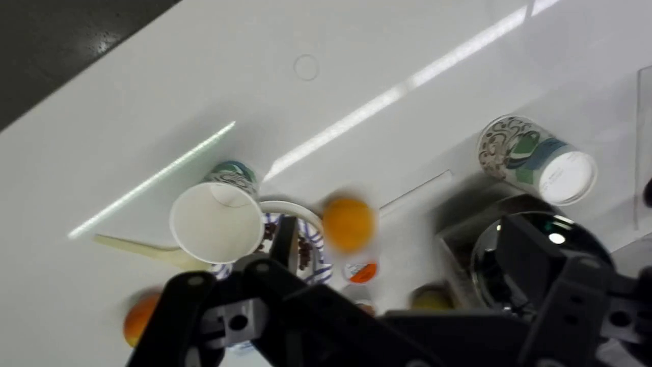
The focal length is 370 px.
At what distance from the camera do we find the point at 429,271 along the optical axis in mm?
551

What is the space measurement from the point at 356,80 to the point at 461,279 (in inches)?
10.60

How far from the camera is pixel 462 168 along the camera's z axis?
19.37 inches

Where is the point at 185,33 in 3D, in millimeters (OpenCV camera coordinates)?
(-154, -164, 402)

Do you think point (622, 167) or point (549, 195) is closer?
point (549, 195)

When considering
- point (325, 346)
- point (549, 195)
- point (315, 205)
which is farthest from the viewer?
point (315, 205)

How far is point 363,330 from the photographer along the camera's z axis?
0.082m

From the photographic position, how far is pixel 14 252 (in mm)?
483

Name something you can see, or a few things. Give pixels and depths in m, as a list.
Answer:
- white patterned cup (216, 221): 0.426 m
- spoon (148, 250): 0.495 m
- bowl (316, 245): 0.504 m

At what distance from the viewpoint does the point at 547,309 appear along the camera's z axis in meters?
0.088

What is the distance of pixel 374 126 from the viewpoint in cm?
46.0

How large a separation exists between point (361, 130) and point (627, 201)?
0.404m

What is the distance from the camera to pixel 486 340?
0.286ft

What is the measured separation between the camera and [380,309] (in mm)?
574

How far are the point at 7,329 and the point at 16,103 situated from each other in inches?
31.51

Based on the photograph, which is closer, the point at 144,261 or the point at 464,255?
the point at 464,255

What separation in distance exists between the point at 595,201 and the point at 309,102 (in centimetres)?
42.8

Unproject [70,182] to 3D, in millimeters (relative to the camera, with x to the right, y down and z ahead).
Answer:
(-312, -5, 452)
